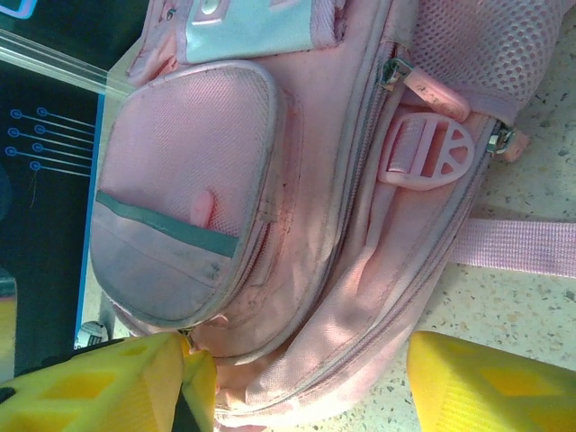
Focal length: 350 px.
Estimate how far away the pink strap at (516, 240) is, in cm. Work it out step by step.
True size ≈ 2.5 cm
Edge pixels: (513, 270), (518, 221)
Apparent size = √((518 − 513)² + (270 − 221)²) = 49 px
Depth = focal length × true size ÷ apparent size = 350 × 2.5 ÷ 49 = 17.9 cm
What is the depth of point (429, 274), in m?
0.159
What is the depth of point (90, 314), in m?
0.609
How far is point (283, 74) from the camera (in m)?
0.175
